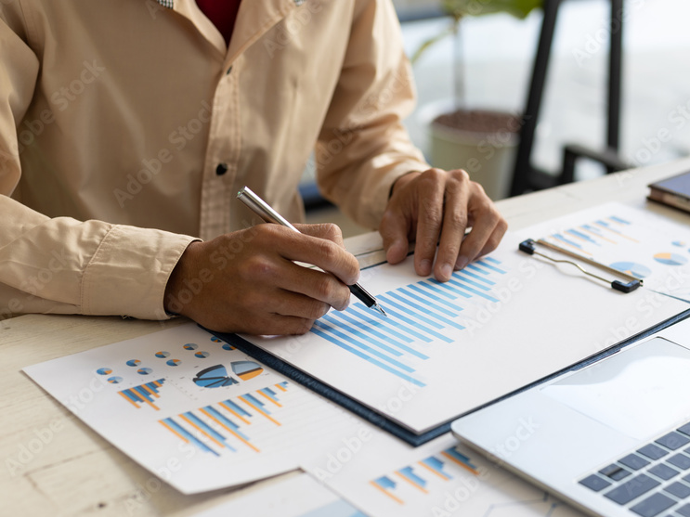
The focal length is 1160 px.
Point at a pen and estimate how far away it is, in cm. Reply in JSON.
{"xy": [281, 221], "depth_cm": 71.9}
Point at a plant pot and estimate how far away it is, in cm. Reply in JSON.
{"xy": [477, 146], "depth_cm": 170.5}
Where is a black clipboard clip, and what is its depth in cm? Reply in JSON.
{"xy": [614, 283], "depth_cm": 75.8}
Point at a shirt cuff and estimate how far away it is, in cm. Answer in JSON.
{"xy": [131, 272], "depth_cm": 69.6}
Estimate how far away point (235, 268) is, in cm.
68.9
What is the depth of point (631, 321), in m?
0.714
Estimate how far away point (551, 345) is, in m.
0.682
